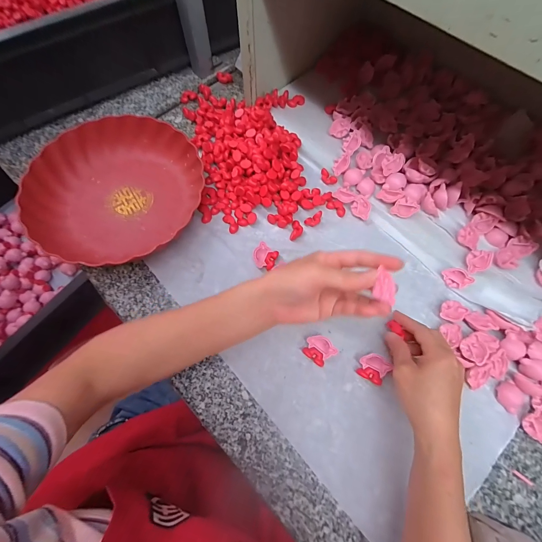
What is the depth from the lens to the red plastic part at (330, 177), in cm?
44.1
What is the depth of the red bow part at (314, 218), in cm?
41.3
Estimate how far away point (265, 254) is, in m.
0.38
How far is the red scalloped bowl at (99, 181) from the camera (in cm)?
40.1
